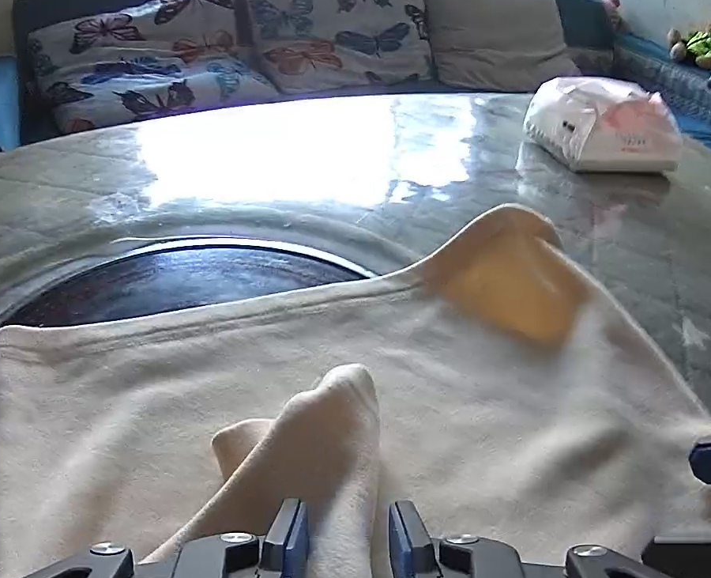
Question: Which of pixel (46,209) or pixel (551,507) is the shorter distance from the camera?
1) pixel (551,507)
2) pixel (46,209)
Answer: 1

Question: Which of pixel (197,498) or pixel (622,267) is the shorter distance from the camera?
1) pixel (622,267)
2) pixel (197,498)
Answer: 2

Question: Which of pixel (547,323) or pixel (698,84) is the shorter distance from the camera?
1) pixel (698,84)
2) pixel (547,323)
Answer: 2

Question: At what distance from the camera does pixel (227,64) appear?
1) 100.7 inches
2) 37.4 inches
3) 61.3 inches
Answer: 3

